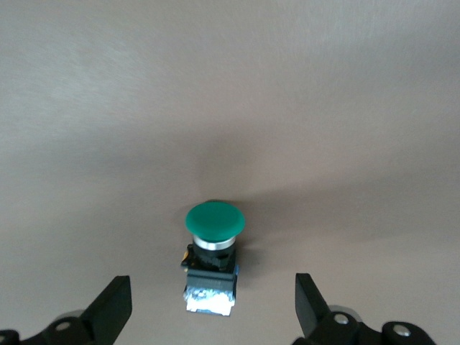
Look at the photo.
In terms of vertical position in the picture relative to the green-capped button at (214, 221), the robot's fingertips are further down.
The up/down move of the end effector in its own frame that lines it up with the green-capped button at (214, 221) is 3.2 cm up.
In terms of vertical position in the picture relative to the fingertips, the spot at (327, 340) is further down.
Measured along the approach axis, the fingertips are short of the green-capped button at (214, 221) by 1.7 cm.
